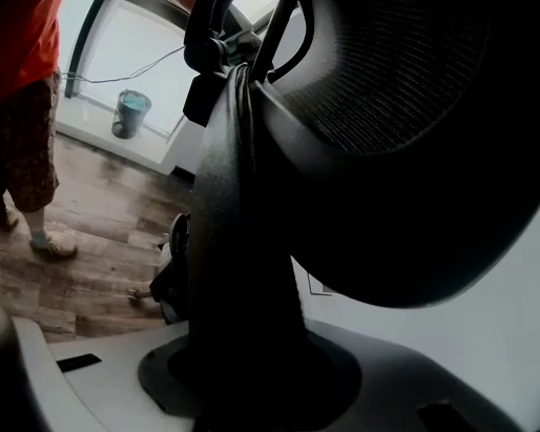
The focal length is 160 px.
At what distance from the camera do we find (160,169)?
101.1 centimetres

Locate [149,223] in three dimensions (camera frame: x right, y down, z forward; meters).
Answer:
(-0.747, 0.035, 0.829)

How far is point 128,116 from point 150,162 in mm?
352

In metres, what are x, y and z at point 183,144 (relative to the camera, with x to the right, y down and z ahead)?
(-0.563, -0.485, 0.921)

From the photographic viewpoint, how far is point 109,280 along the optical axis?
20.37 inches

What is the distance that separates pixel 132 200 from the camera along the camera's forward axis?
791mm

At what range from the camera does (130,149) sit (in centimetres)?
80.9

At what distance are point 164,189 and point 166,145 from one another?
0.39 meters

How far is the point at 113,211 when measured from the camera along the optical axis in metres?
0.67

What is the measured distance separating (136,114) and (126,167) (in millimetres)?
363

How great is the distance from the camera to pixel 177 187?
3.622 feet

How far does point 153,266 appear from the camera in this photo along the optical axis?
0.74m

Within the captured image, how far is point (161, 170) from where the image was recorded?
1.02m

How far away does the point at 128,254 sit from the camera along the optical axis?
653 mm

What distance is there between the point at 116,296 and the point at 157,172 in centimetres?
88.1

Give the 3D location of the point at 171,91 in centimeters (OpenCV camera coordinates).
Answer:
(-67.9, -91.6, 86.6)
